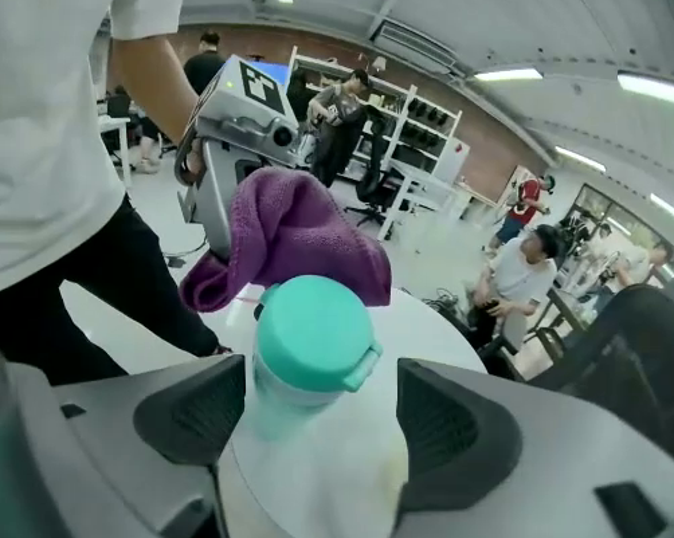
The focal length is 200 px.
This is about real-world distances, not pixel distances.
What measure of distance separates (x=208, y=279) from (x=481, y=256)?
152.67 inches

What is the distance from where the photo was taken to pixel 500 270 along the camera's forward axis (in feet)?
4.245

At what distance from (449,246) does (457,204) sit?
6.791 ft

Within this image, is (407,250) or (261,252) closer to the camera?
(261,252)

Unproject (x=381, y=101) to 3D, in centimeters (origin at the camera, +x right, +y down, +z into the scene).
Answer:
(86.0, -298.2, 297.9)

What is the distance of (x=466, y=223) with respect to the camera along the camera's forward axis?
4.362 metres

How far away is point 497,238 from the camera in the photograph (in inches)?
111.57

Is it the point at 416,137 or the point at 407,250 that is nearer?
the point at 407,250

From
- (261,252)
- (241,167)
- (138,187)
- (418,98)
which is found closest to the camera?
(261,252)

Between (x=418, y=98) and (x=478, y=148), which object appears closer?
(x=418, y=98)

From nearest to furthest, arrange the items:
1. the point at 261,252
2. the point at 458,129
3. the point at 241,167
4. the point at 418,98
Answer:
the point at 261,252 < the point at 241,167 < the point at 418,98 < the point at 458,129

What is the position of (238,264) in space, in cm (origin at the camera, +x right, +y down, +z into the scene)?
(-4.7, -0.2, 9.0)

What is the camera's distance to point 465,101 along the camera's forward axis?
3.166 metres

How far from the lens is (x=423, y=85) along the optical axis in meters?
3.003

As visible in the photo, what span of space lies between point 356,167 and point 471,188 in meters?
3.119

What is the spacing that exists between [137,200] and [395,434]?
274.4 centimetres

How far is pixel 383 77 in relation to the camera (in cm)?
291.8

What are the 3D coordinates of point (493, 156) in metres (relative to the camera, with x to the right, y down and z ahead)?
(3.830, -2.652, 3.898)

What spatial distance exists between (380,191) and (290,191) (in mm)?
2265

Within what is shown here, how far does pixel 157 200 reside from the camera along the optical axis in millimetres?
1648

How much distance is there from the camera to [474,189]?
14.451ft

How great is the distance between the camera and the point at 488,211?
450.5cm

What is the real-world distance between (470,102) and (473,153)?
114.5 cm
